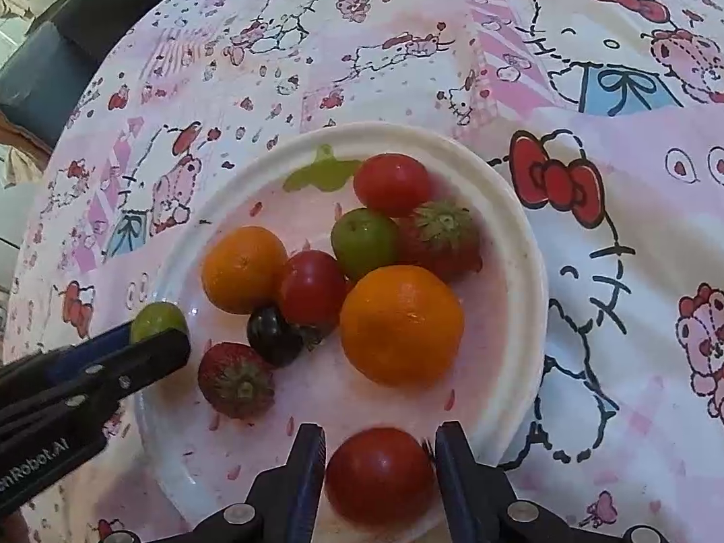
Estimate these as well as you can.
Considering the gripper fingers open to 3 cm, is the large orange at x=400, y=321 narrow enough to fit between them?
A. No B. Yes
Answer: A.
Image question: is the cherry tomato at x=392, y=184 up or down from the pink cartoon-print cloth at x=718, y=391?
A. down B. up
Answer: B.
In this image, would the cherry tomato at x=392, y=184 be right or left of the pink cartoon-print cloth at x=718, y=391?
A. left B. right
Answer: A.
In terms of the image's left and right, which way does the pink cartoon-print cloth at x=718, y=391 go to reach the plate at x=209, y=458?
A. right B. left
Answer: B.
